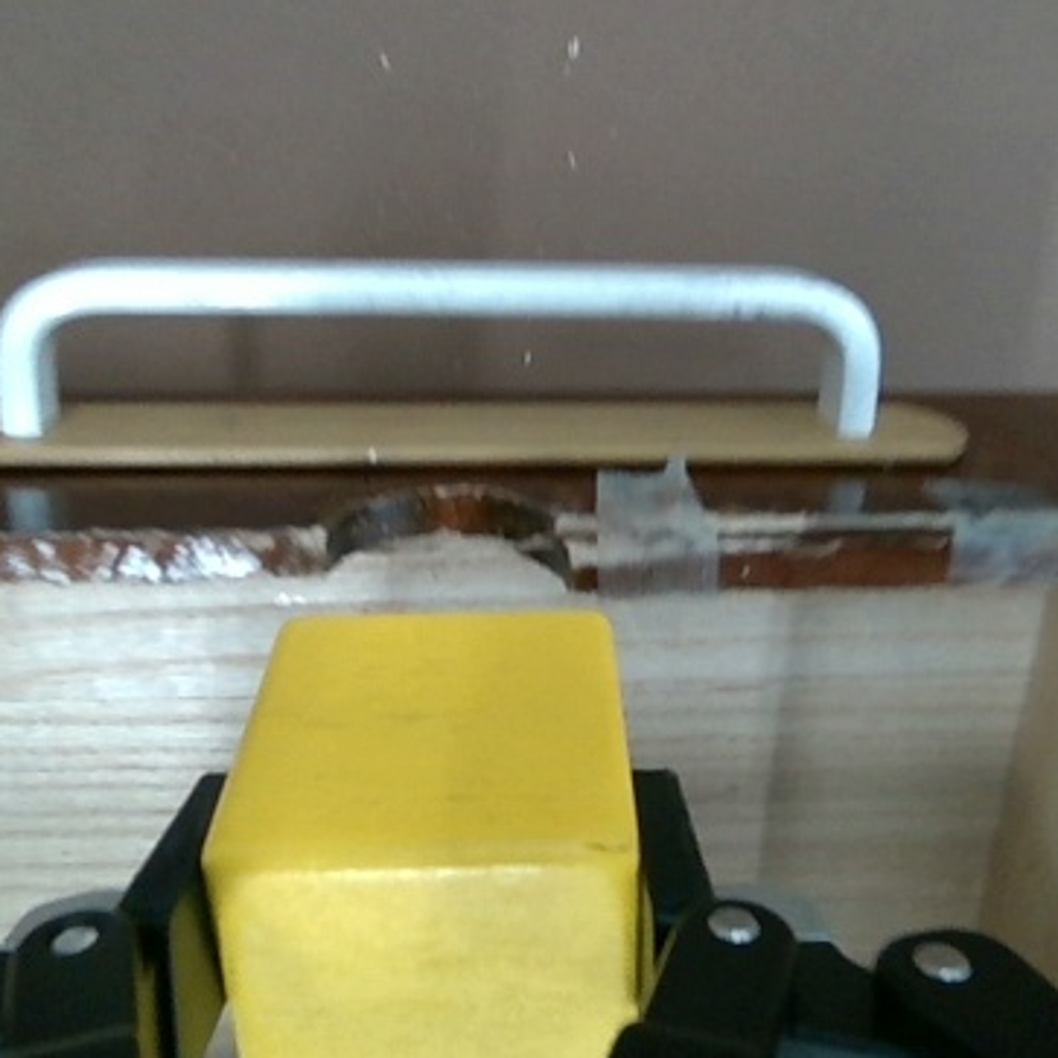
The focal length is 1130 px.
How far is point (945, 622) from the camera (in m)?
0.282
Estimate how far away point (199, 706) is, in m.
0.267
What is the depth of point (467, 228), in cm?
35.0
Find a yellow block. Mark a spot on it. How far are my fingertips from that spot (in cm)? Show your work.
Where the fingertips would meet: pixel (436, 823), depth ≈ 16.4 cm
Yellow block: pixel (424, 829), depth ≈ 13.1 cm
Forward = object depth - fingertip depth = 13.1 - 16.4 = -3.3 cm
Right of the fingertips ≈ 0.1 cm
Down from the fingertips ≈ -1.1 cm
Distance = √(forward² + right² + down²) = √((-3.3)² + 0.1² + (-1.1)²) = 3.5 cm
